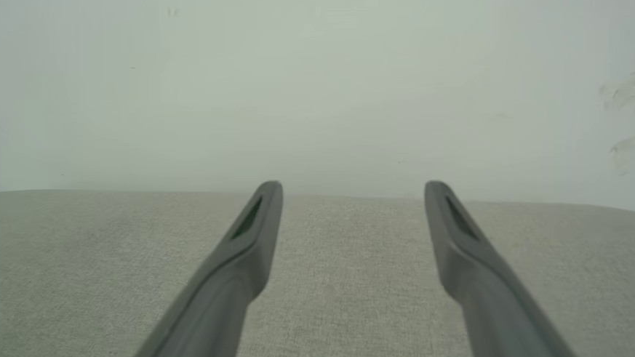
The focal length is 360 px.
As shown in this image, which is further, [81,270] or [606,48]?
[606,48]

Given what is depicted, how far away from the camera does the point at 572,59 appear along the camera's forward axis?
504mm

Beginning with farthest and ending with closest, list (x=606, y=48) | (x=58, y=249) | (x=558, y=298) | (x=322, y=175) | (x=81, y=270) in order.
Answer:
(x=322, y=175), (x=606, y=48), (x=58, y=249), (x=81, y=270), (x=558, y=298)

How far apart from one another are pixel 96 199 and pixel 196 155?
0.685 feet

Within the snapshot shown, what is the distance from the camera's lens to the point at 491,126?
0.578 meters

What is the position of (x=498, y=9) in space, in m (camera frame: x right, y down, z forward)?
(0.270, -0.254, 0.499)

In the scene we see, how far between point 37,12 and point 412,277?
800mm

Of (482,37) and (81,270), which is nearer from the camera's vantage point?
(81,270)

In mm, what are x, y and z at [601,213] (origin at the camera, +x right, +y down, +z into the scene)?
(372, 46, 428)

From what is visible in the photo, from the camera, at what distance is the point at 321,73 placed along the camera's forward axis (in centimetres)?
60.3

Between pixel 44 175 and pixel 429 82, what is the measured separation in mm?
883

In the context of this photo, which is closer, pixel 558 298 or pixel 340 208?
pixel 558 298

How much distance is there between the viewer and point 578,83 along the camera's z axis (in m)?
0.517

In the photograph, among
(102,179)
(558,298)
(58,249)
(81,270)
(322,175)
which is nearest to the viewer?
(558,298)

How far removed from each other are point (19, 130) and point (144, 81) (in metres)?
0.365

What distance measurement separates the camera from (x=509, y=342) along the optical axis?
60 millimetres

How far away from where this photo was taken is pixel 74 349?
0.302m

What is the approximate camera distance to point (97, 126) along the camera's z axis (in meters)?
0.760

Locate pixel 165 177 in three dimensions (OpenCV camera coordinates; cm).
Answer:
(-32.0, -0.4, 78.2)

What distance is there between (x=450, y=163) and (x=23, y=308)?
60.5cm

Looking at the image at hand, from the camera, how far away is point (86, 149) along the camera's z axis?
0.795 meters

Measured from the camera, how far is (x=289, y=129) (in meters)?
0.664

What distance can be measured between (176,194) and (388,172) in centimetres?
36.5
